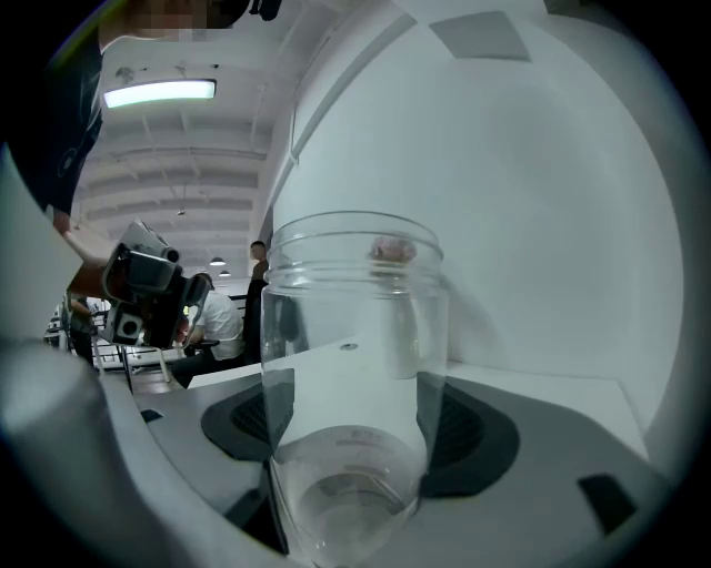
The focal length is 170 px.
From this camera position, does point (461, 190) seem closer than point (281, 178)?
Yes

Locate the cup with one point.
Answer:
(356,332)

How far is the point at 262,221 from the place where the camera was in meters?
2.47

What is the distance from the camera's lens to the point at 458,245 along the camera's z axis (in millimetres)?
347

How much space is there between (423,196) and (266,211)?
8.115ft

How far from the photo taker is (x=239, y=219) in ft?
13.43

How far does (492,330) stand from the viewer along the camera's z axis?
292 millimetres

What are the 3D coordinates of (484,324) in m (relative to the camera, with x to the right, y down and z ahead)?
(0.280, 0.085, 0.307)

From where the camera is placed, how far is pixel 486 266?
0.30 m

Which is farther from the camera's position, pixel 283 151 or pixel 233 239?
pixel 233 239

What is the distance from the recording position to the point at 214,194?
3.02 metres

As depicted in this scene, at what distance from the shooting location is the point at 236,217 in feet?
13.15

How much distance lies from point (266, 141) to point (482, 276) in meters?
3.26

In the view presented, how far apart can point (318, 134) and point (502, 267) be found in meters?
1.26

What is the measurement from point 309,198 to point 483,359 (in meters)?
1.18

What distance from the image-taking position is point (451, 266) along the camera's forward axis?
36.5 centimetres

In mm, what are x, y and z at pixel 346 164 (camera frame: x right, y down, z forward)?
(-46, -549, 663)
